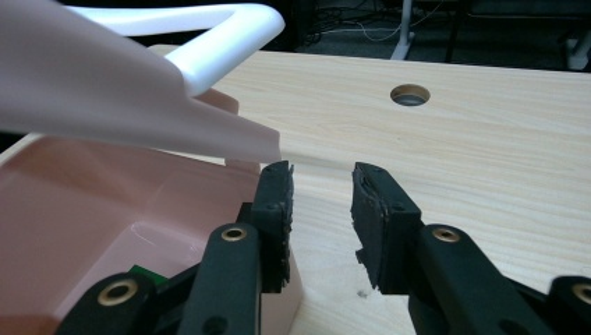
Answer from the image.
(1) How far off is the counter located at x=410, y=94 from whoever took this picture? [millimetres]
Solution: 421 mm
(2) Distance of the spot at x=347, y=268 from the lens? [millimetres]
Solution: 257 mm
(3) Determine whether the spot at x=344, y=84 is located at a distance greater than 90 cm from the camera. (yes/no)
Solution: no
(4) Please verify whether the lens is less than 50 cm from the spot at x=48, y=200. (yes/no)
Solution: yes
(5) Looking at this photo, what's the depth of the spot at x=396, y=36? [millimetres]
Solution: 1745 mm
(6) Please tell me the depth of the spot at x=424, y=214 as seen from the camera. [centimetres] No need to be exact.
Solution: 28 cm
